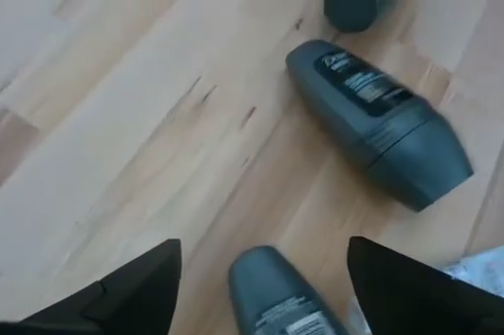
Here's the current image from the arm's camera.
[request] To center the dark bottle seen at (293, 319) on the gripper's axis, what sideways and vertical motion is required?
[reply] Right 0.5 in / down 1.5 in
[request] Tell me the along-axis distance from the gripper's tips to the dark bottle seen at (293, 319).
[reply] 0.4 in
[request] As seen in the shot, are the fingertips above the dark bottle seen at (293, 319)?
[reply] Yes
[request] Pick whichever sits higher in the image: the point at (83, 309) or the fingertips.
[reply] The fingertips
